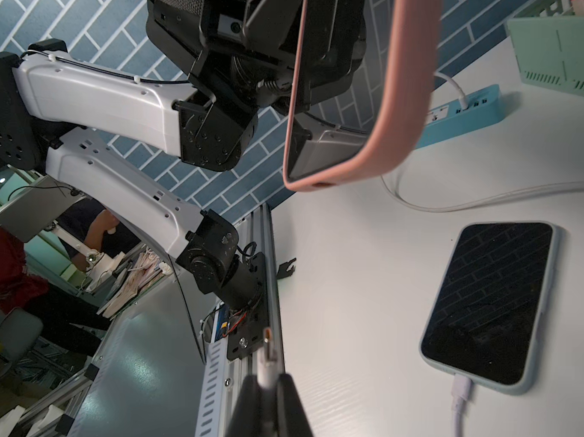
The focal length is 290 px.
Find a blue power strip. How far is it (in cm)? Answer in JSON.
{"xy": [452, 122], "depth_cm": 41.5}
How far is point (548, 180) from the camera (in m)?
0.29
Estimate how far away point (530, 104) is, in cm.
37.7
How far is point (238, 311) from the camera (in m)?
0.44
